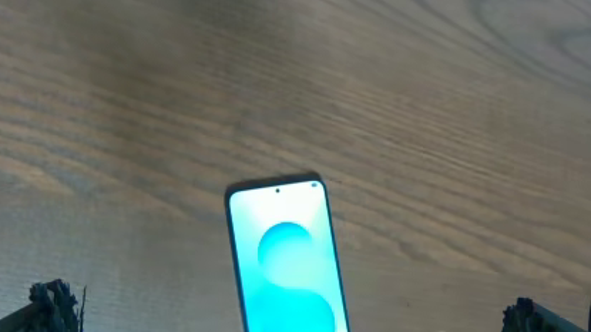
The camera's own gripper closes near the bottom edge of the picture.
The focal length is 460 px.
The along-axis distance from the fingertips to the phone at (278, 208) works out to 8 inches.
